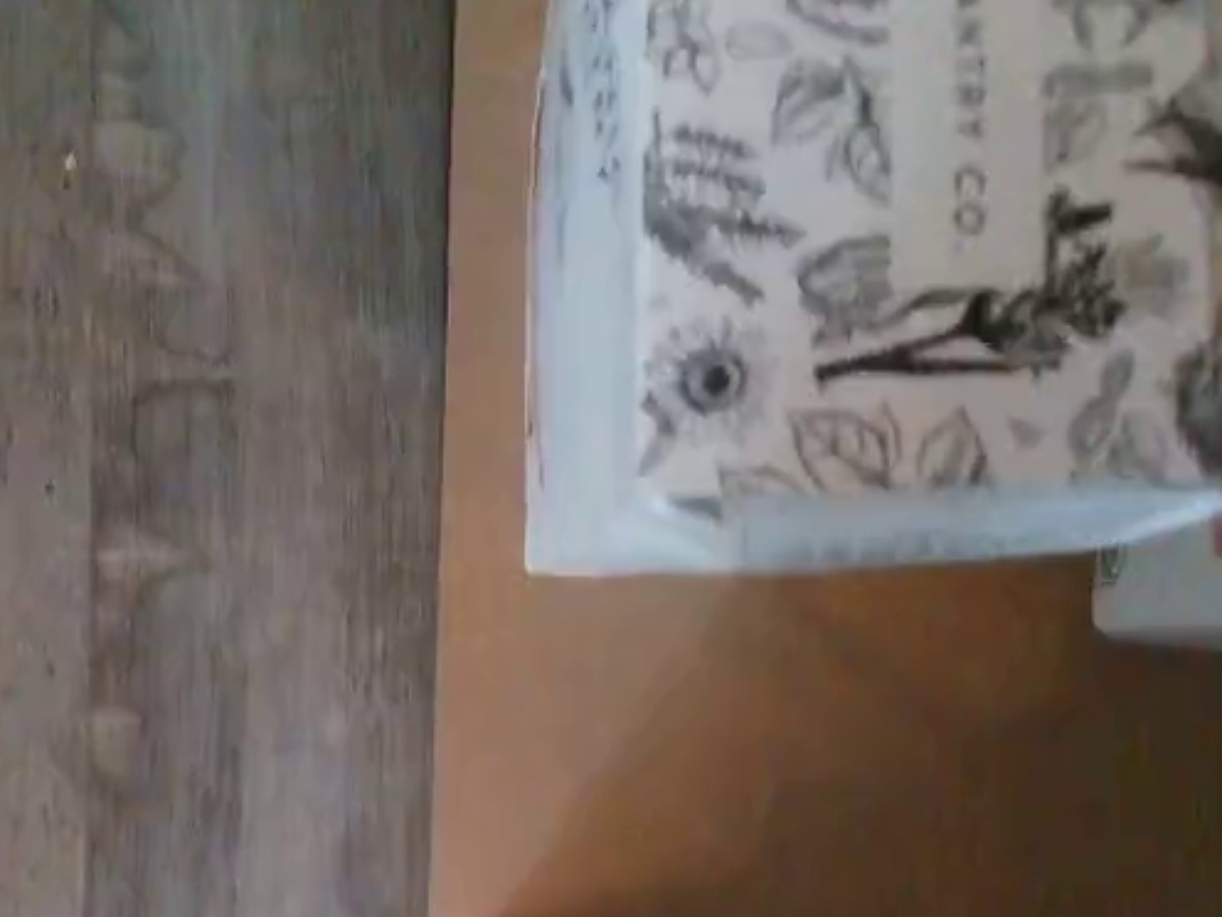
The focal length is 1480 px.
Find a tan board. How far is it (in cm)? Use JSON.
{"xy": [755, 733], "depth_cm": 33.0}
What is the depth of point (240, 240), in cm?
40.2
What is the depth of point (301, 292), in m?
0.402
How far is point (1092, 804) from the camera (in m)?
0.330
